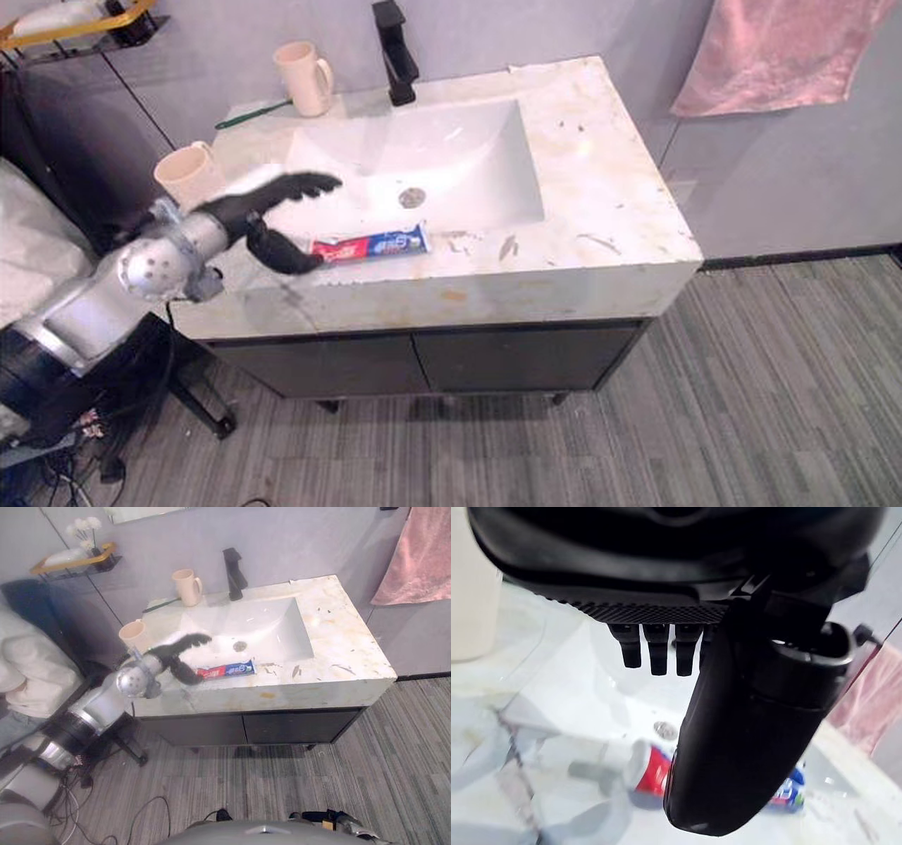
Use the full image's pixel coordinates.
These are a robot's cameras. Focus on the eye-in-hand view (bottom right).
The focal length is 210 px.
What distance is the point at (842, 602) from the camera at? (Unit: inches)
22.4 inches
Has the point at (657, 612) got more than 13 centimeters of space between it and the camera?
nope
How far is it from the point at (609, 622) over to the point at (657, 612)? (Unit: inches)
1.0 inches
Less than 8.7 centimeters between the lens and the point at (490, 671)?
nope
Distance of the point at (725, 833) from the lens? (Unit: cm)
7.3 centimeters
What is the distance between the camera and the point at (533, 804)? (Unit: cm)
12.2 centimeters
